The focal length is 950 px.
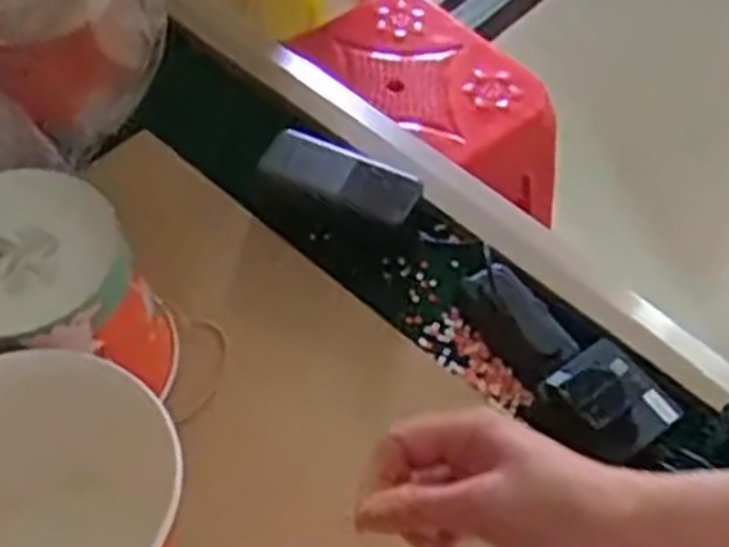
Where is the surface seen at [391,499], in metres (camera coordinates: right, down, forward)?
(0.012, 0.098, 0.409)

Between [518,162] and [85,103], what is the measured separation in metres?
0.498

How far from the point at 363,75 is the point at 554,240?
0.463 metres

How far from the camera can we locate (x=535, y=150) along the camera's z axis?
1069 millimetres

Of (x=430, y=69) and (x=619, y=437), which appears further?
(x=430, y=69)

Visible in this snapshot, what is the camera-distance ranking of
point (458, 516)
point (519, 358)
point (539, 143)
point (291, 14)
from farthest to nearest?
point (291, 14)
point (539, 143)
point (519, 358)
point (458, 516)

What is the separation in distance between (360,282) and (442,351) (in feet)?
0.297

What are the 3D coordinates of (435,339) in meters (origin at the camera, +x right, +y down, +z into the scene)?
(0.054, 0.050, 0.726)

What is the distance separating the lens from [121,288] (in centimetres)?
59.1

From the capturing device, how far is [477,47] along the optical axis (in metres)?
1.132

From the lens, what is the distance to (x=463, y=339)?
28.32 inches

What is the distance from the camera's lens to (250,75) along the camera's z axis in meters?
0.864

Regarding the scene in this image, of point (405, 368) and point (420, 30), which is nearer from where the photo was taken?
point (405, 368)

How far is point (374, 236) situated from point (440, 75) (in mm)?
431

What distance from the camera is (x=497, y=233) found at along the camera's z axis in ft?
2.524

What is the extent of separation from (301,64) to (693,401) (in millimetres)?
467

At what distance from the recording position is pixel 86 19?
69.5 cm

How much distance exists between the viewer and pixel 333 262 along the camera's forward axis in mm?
766

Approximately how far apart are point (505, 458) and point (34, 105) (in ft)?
1.704

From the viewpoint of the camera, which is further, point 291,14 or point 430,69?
point 291,14

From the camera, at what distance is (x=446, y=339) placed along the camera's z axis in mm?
724

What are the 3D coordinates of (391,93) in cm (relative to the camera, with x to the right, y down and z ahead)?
(3.2, -21.2, 112.0)

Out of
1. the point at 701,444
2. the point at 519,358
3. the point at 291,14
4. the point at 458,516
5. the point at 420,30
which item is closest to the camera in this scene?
the point at 458,516
